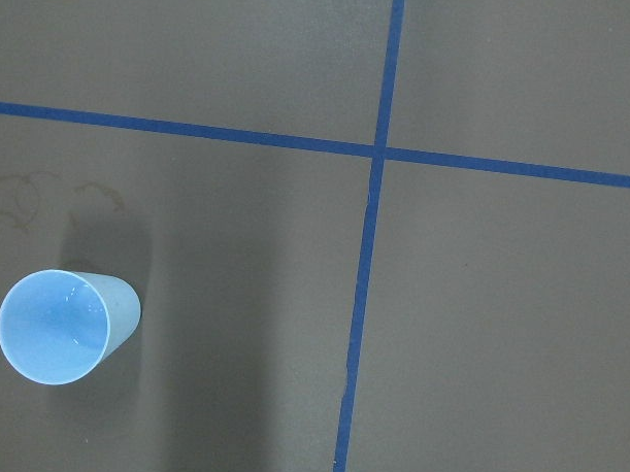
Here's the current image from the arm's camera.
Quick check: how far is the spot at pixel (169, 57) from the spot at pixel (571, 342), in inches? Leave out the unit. 16.1
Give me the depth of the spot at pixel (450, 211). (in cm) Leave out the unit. 39.5
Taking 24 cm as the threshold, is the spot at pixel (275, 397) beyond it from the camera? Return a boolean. true
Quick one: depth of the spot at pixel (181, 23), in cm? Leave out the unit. 39.8
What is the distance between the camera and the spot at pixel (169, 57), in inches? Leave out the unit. 15.7
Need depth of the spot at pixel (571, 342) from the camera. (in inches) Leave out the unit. 15.5
